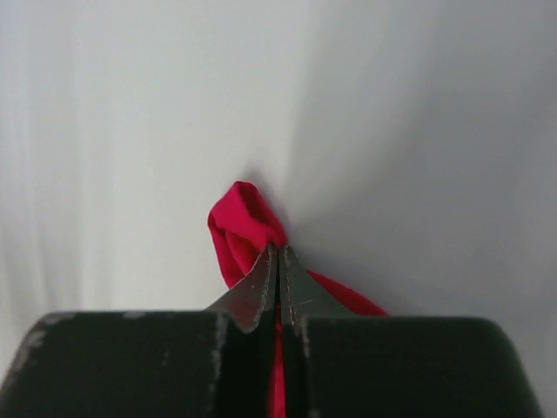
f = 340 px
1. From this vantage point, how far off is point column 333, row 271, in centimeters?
About 13.0 centimeters.
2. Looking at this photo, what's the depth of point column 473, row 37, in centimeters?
The camera is 9.2 centimeters from point column 473, row 37.
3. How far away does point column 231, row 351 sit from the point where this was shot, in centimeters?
Roughly 4.2 centimeters.
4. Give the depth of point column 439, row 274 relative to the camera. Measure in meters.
About 0.108 meters.
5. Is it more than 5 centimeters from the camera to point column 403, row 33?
Yes.
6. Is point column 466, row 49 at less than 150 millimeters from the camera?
Yes.
